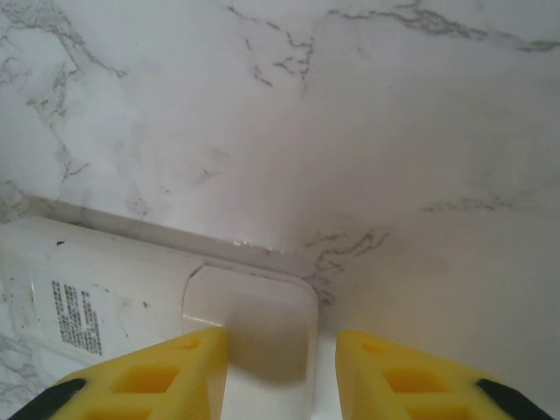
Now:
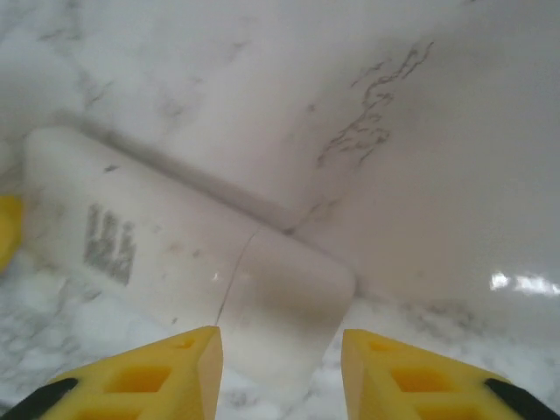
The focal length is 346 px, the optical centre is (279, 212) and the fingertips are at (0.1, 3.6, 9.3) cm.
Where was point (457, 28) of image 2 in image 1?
[412, 229]
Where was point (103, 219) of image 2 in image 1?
[64, 293]
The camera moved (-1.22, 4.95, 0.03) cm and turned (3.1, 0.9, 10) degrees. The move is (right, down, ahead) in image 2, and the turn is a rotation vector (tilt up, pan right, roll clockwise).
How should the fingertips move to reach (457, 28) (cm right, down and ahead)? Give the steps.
Match in image 1: (412, 229)
Lens distortion: small
Corrected for the turn = (412, 229) rotated by (-3.1, -0.9, -10) degrees = (409, 225)
Shift in y = 225 − 28 = 197 px
Pixels from centre = 225 − 212 = 13 px
Depth = (focal length × move down − pixels from centre × move ahead) ÷ shift = (346 × 4.95 − 13 × 0.03) ÷ 197 = (1712.7 − 0.39) ÷ 197 = 1712.31 ÷ 197 = 8.7 cm
Right of the camera = (x − centre x) × depth ÷ focal length = (457 − 279) × 8.7 ÷ 346 = 4.5 cm
Down from the camera = (y − centre y) × depth ÷ focal length = (28 − 212) × 8.7 ÷ 346 = -4.6 cm
From the fingertips = (right, down, depth) − fingertips = (4.5, -4.6, 8.7) − (0.1, 3.6, 9.3) = (4.4, -8.2, -0.6) cm
Between the fingers? no
